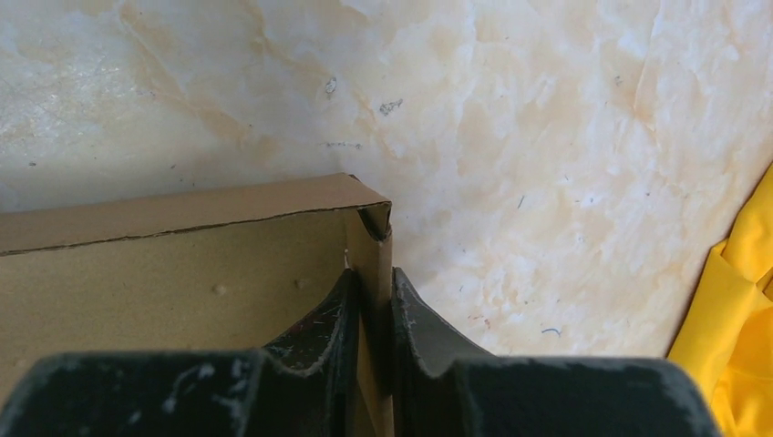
The arm's lateral step to align the jaws with the box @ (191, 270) is 0.064 metres left.
